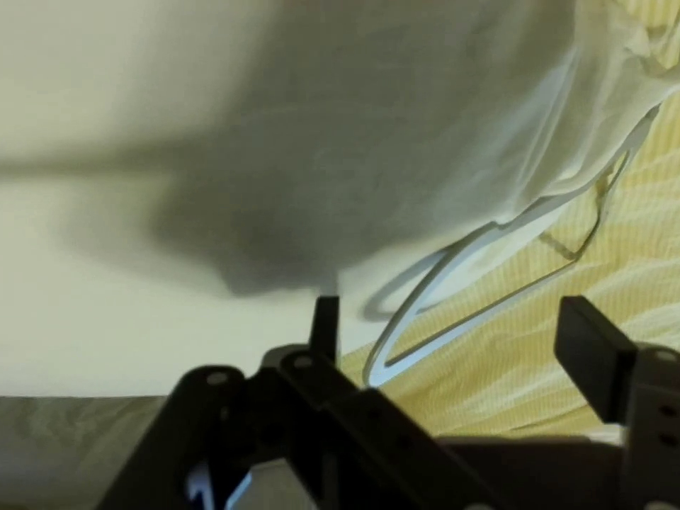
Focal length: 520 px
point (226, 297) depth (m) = 0.187
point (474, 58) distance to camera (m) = 0.135
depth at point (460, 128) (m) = 0.150
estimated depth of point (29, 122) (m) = 0.110
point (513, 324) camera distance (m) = 0.684
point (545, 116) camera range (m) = 0.172
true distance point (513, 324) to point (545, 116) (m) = 0.556
